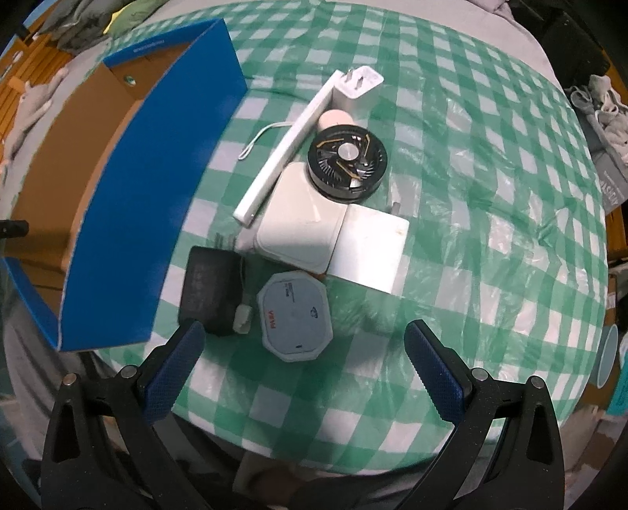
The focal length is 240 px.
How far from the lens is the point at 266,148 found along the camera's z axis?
221mm

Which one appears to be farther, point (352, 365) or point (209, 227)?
point (209, 227)

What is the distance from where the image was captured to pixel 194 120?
0.170 m

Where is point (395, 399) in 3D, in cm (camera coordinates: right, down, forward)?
(7.5, 11.8, 16.3)

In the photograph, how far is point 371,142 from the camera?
164mm

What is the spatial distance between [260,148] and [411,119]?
15.8 cm

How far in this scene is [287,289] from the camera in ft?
0.580

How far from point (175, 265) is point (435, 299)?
0.233 m

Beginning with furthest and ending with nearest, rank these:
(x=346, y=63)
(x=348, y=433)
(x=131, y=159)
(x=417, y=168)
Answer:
(x=346, y=63) → (x=417, y=168) → (x=348, y=433) → (x=131, y=159)

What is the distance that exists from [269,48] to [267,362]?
1.258ft

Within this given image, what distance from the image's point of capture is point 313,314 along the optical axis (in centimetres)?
17.1

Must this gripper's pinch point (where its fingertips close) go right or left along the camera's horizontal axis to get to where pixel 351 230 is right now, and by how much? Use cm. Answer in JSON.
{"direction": "right", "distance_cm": 3.4}

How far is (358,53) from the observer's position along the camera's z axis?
232mm

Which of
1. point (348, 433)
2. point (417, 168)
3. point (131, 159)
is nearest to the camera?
point (131, 159)

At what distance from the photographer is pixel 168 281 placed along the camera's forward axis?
0.672ft

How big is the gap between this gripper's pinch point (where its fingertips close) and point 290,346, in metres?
0.050

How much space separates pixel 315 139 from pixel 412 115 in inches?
4.94

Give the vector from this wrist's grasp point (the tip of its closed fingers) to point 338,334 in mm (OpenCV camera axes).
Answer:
(26, 25, 52)

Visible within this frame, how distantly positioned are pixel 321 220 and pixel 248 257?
0.069 m

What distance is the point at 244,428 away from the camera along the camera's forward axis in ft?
0.570

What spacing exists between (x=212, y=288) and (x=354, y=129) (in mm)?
160

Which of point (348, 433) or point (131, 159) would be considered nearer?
point (131, 159)

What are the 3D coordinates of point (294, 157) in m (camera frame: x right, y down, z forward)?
(-0.008, -0.090, 0.213)

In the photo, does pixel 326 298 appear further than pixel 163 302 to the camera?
No

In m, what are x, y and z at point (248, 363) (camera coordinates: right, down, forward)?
(-0.046, 0.089, 0.183)

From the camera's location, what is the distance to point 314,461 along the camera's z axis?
16.4 centimetres

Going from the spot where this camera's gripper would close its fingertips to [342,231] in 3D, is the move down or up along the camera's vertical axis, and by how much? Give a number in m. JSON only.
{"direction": "up", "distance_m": 0.054}
